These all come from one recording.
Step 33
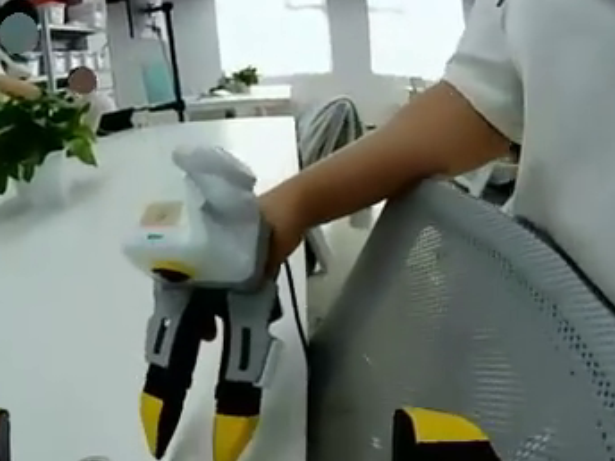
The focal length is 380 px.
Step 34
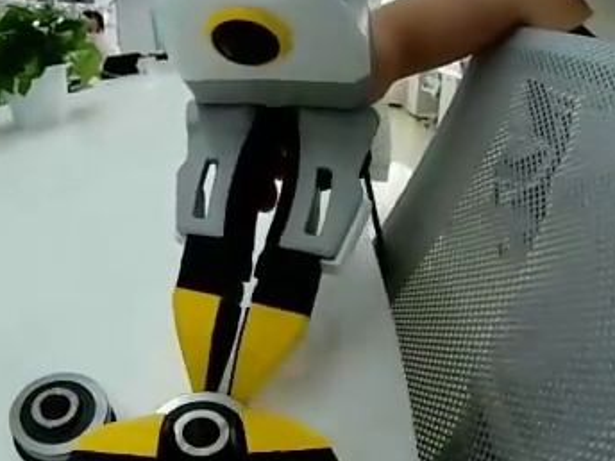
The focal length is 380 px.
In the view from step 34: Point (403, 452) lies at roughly 5.2 in from the camera.
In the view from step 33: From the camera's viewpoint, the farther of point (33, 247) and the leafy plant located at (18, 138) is the leafy plant located at (18, 138).
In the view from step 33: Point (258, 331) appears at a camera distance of 8.8 in.
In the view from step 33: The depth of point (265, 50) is 208.4 in.
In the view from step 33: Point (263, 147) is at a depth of 47.0 in.
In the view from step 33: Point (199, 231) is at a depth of 7.3 in.
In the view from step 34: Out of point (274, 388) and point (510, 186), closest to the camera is point (274, 388).
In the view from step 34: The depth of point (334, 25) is 4.3 in.
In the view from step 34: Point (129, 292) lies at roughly 8.0 in from the camera.
